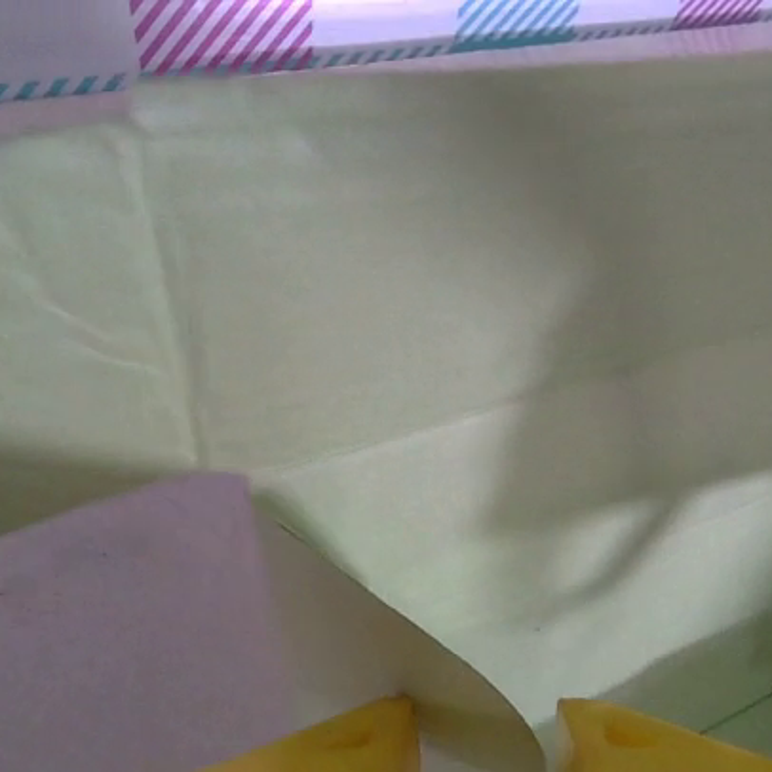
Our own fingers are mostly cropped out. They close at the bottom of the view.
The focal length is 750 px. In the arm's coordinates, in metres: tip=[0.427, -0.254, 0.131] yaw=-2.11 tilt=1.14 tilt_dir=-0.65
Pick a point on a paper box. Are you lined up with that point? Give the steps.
Paper box: at (632, 362)
Spot straight below the gripper: (489, 741)
Gap right in the picture ≈ 0.013 m
Gap up in the picture ≈ 0.042 m
Picture right, in the arm's axes = (cos(yaw), sin(yaw)) = (cos(-2.11), sin(-2.11)) = (-0.513, -0.858)
Picture up, in the arm's axes = (-sin(yaw), cos(yaw)) = (0.858, -0.513)
Move = gap right * picture right + gap up * picture up = 0.013 * (-0.513, -0.858) + 0.042 * (0.858, -0.513) = (0.029, -0.033) m
Target = tip + move = (0.427, -0.254) + (0.029, -0.033) = (0.456, -0.287) m
Length of the move = sqrt(0.029^2 + (-0.033)^2) = 0.044 m
Lined up (within 0.02 m)? 0.044 >= 0.02, so no
